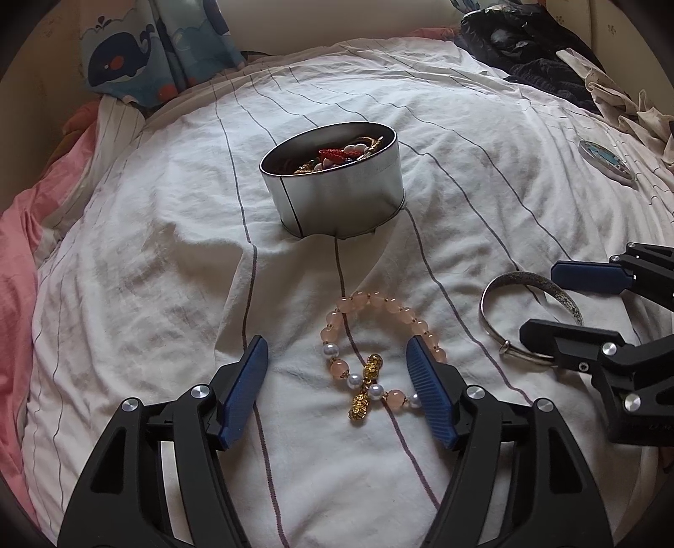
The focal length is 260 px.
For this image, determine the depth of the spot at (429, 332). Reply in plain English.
Approximately 11.6 cm.
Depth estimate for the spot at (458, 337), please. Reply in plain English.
The depth is 11.3 cm.
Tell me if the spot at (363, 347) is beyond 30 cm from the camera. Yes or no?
no
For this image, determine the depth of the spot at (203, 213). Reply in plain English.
Estimated at 18.7 cm.
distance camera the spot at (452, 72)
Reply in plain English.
I'd estimate 44.3 cm.
